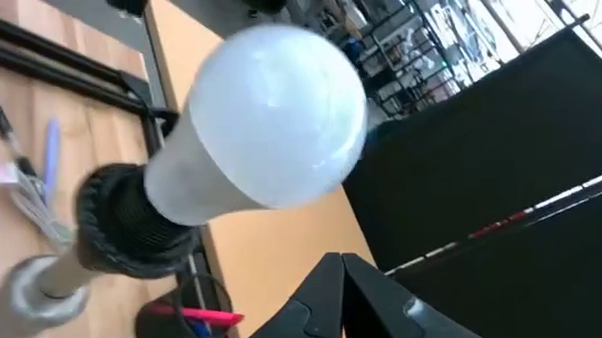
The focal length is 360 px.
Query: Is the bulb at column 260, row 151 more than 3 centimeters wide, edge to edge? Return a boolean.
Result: true
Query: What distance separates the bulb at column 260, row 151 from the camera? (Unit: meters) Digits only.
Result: 0.110
